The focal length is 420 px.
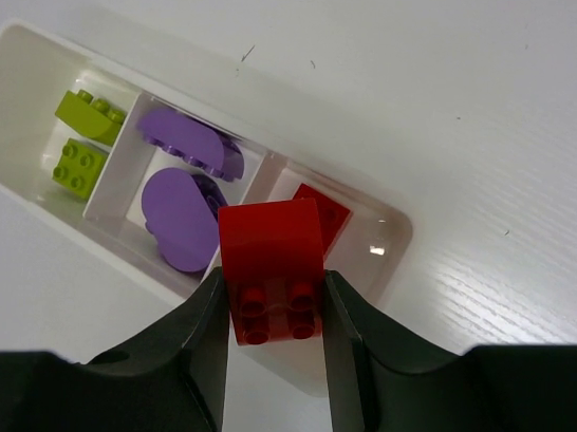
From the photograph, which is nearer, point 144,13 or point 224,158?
point 224,158

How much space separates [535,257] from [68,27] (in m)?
0.353

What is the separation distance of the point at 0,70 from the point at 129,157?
0.101 meters

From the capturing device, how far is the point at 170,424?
6.2 cm

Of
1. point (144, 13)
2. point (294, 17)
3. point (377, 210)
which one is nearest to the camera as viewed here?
point (377, 210)

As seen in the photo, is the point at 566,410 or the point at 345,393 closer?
the point at 566,410

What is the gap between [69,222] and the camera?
234 mm

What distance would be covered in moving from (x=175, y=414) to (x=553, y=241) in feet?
0.721

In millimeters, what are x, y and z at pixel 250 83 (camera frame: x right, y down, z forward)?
(-24, -85, 268)

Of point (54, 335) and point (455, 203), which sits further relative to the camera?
point (54, 335)

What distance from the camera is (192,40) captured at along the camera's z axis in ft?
0.925

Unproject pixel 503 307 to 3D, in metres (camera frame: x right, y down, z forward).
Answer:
(0.115, 0.049, 0.222)

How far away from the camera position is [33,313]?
30.4 cm

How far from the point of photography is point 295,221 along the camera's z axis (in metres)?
0.130

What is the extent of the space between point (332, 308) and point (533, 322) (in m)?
0.161

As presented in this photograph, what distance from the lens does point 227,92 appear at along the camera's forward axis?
27.2 centimetres

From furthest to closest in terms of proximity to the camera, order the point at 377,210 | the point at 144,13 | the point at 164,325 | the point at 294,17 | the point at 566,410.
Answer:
1. the point at 144,13
2. the point at 294,17
3. the point at 377,210
4. the point at 164,325
5. the point at 566,410

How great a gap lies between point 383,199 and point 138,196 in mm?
173

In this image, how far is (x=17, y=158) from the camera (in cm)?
29.1

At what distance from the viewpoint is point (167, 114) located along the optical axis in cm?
24.4

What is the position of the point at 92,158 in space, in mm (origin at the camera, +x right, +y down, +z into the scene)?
(-130, -38, 273)

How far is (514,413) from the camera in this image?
0.033 metres

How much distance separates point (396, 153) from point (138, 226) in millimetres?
175
